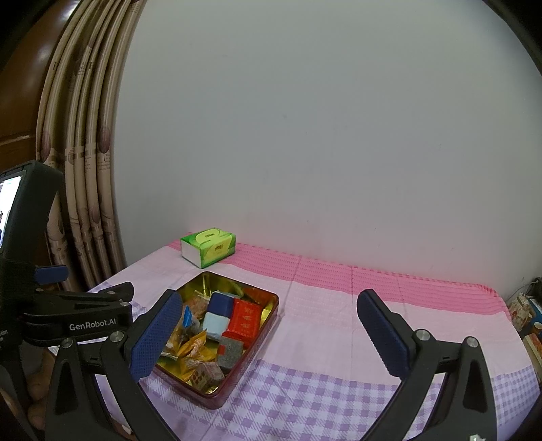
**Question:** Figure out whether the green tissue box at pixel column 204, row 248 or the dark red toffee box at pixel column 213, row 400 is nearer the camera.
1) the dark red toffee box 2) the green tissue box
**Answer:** 1) the dark red toffee box

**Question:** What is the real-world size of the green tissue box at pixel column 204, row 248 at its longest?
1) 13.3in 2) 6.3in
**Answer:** 2) 6.3in

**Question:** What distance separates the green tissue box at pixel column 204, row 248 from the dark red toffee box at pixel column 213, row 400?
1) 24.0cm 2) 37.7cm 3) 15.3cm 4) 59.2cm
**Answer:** 2) 37.7cm

